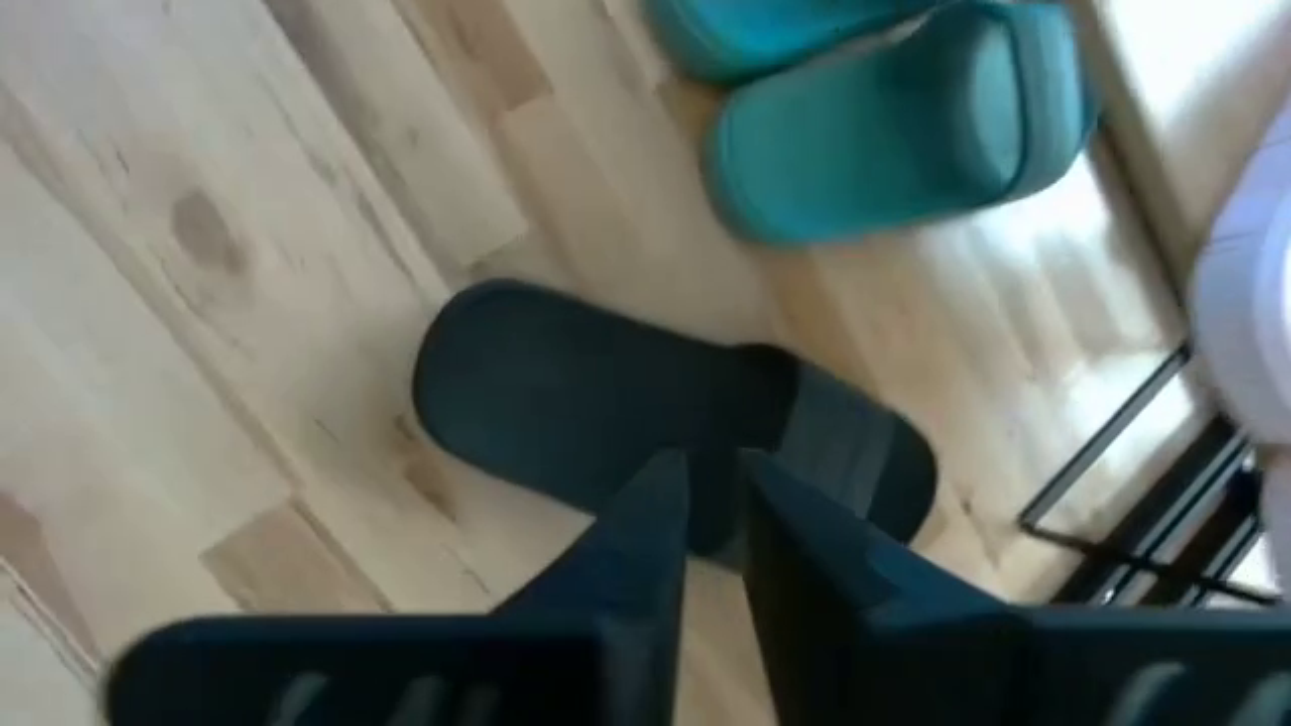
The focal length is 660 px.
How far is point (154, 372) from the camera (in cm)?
23.9
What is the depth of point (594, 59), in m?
0.303
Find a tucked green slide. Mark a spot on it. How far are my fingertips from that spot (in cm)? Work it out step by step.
Where the fingertips would meet: at (724, 478), depth ≈ 10.9 cm
Tucked green slide: at (902, 134), depth ≈ 33.5 cm
Forward = object depth - fingertip depth = 33.5 - 10.9 = 22.6 cm
Right of the fingertips ≈ 11.3 cm
Down from the fingertips ≈ -13.7 cm
Total distance = √(forward² + right² + down²) = √(22.6² + 11.3² + (-13.7)²) = 28.7 cm
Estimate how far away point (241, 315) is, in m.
0.250
